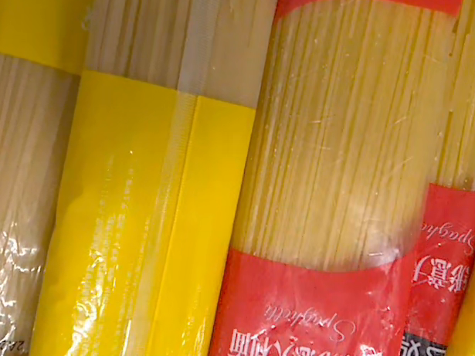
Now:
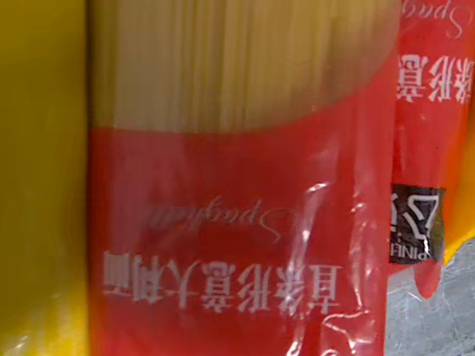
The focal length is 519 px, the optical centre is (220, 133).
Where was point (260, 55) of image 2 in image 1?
[343, 229]
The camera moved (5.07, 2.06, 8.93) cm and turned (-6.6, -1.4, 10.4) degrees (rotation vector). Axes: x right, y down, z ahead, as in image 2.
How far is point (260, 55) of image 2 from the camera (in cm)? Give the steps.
Match in image 1: (343, 229)
Lens distortion: small, but non-square pixels can throw off triangulation
Depth ≈ 13.0 cm
